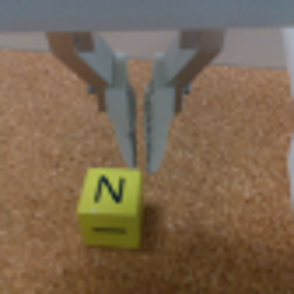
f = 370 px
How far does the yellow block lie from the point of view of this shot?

Roughly 209 mm.

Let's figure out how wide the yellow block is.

Roughly 36 mm.

